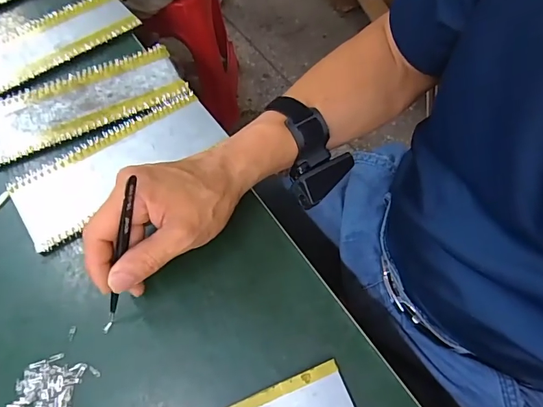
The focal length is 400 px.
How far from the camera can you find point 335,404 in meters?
0.30

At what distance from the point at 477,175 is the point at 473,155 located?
0.053 feet

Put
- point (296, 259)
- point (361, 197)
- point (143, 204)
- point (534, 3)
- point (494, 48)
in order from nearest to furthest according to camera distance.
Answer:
point (534, 3) → point (494, 48) → point (143, 204) → point (296, 259) → point (361, 197)

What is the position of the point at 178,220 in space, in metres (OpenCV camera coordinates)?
(-0.069, 0.012, 0.301)

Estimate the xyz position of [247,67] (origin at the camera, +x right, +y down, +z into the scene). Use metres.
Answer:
(-0.086, -0.493, 1.466)

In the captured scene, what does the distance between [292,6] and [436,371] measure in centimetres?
157.4

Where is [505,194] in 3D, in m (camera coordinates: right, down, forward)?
(0.170, -0.007, 0.284)

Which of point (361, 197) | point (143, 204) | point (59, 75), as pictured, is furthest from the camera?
point (361, 197)

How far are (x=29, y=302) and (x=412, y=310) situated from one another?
38.2 centimetres

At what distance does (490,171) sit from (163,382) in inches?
11.62

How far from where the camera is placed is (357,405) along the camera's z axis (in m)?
0.30

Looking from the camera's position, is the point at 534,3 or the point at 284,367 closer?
the point at 534,3

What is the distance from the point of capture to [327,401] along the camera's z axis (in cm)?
29.8

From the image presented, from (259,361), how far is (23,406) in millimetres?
175

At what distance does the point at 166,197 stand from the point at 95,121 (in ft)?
0.59

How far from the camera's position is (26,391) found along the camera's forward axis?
309 mm

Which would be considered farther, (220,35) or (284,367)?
(220,35)

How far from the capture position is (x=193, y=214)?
30.4cm

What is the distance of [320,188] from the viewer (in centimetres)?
37.7

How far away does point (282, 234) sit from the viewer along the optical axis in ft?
1.19

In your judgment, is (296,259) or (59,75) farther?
(59,75)

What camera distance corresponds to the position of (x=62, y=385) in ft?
1.02

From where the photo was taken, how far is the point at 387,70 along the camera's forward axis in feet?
1.23
